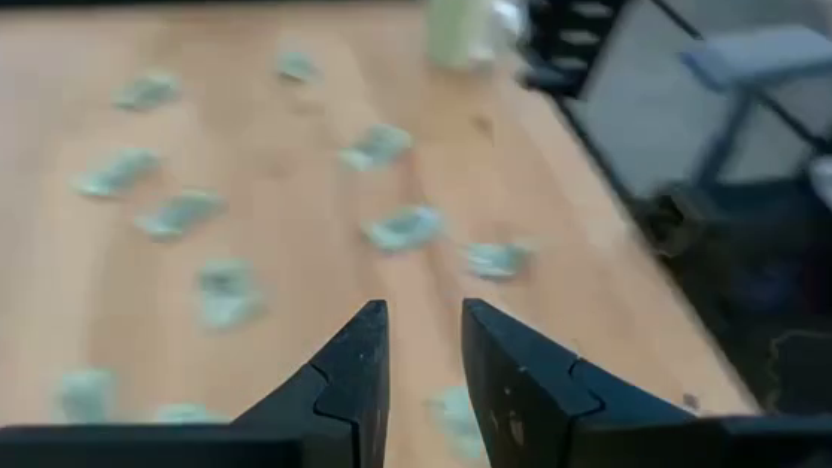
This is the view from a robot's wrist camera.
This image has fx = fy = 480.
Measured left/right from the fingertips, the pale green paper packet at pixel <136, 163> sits 22.5 centimeters left.
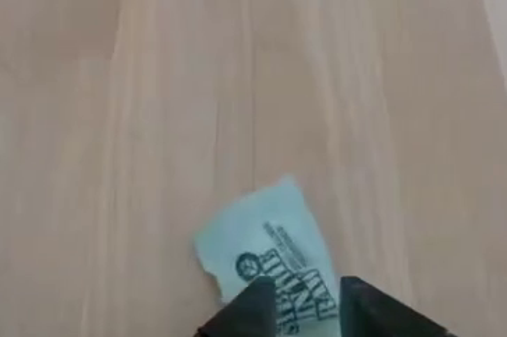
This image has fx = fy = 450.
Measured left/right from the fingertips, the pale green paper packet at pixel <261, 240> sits 1.1 centimeters left.
